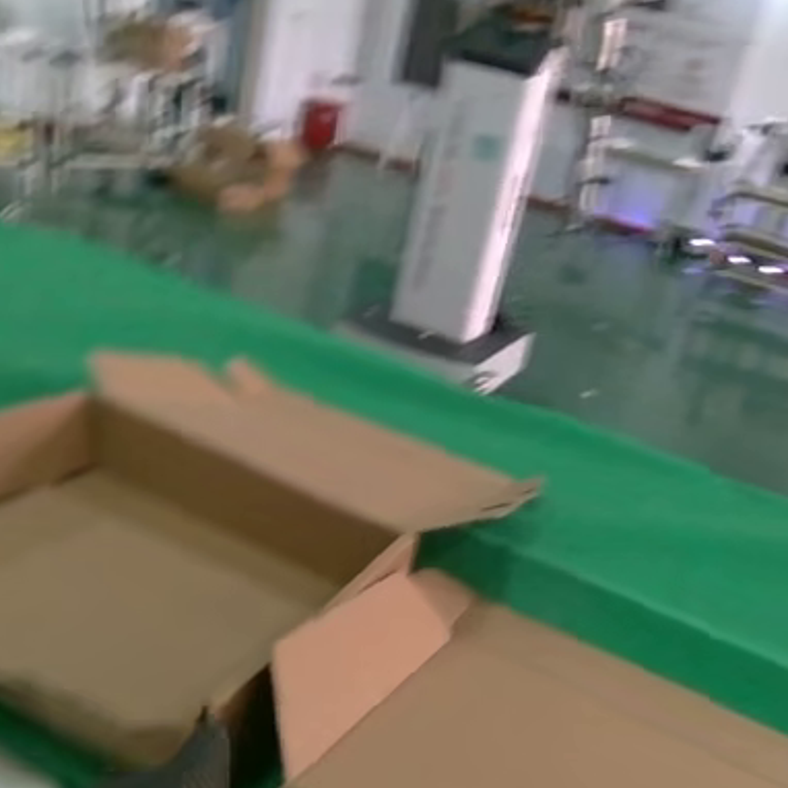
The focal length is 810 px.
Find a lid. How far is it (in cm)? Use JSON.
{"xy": [378, 475], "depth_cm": 59.6}
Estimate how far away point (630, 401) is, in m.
3.17
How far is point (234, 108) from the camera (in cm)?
568.2
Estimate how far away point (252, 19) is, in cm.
550.8
